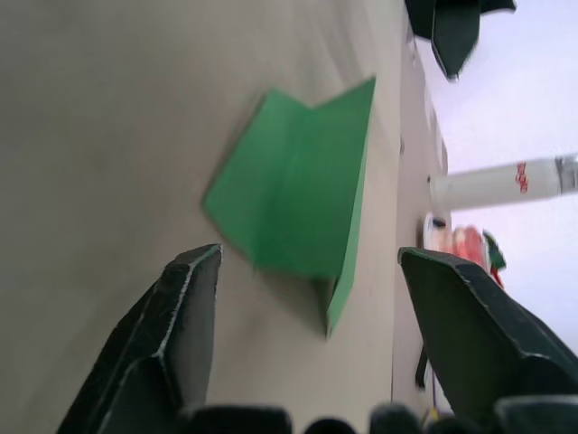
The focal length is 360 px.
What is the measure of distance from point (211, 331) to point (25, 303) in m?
0.042

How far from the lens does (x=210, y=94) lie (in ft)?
0.406

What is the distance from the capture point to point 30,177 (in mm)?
70

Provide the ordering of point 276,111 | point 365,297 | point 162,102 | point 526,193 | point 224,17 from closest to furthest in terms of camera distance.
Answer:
point 162,102, point 224,17, point 276,111, point 365,297, point 526,193

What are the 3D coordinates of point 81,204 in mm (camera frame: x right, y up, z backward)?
(-47, 2, -78)

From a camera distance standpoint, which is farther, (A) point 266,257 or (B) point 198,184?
(A) point 266,257

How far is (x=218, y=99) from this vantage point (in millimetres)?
127

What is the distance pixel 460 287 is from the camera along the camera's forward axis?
72 mm

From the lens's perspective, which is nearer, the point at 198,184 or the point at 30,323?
the point at 30,323

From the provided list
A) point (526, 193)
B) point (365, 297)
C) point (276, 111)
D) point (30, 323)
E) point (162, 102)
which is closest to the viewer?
point (30, 323)

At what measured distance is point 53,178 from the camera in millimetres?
74

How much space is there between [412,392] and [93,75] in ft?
1.124

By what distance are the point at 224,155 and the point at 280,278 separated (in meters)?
0.054

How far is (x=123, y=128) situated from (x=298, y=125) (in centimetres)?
10.6

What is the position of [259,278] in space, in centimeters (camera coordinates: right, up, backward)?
(-1.1, -2.5, -13.4)

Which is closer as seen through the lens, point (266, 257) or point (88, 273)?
point (88, 273)

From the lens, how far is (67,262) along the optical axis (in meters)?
0.073

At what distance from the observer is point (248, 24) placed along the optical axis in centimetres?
15.3

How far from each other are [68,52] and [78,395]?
73mm

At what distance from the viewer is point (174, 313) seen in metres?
0.067

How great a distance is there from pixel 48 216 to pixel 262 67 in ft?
0.376

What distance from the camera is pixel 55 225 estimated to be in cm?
7.3

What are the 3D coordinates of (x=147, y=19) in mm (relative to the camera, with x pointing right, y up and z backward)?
(-42, 57, -102)
